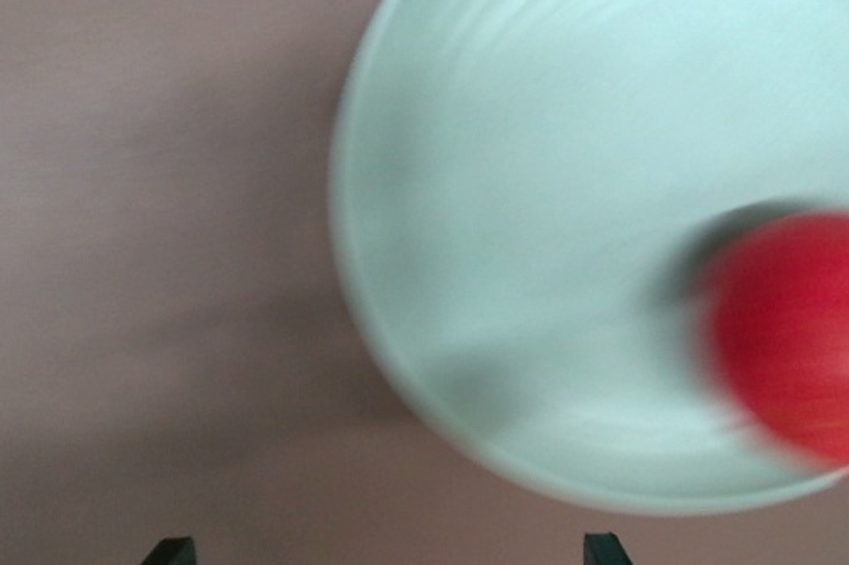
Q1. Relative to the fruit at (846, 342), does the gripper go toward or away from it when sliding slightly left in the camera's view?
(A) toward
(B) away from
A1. B

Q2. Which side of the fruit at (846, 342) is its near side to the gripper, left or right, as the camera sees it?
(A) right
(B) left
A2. B

